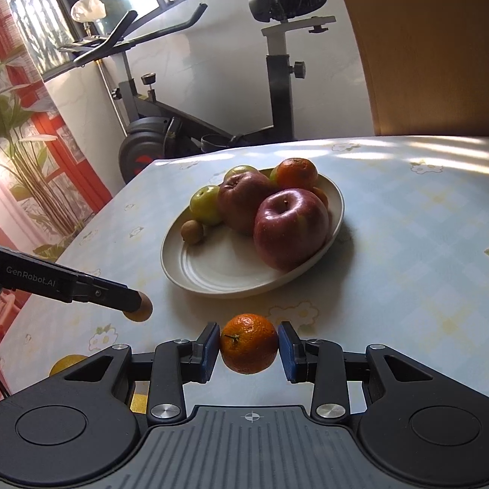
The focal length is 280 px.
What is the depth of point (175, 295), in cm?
28.2
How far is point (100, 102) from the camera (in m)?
1.082
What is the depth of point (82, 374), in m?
0.070
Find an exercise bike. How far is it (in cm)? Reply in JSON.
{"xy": [160, 131], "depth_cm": 92.9}
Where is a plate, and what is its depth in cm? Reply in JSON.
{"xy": [225, 267], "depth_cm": 28.0}
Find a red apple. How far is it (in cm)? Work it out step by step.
Pixel: (292, 219)
Edges: (256, 250), (323, 203)
Size in the image = √((323 − 256)² + (250 − 203)²) = 82 px
Physical size ≈ 6.5 cm
Distance from the camera = focal length × physical size ÷ size in the image = 280 × 6.5 ÷ 82 = 22.2 cm
